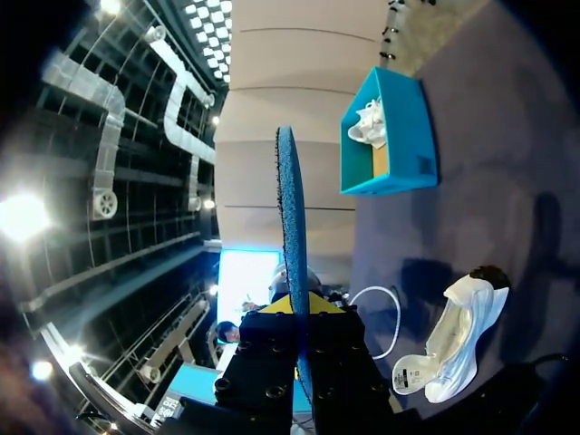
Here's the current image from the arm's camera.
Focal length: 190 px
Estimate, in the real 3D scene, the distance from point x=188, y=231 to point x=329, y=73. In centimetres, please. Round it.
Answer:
537 centimetres
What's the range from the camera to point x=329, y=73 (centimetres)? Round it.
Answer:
167 centimetres
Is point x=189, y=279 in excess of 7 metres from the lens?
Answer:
No
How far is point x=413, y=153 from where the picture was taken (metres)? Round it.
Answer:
0.34 metres
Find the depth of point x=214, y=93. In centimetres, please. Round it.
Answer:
428 centimetres
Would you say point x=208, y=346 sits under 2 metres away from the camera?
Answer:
No
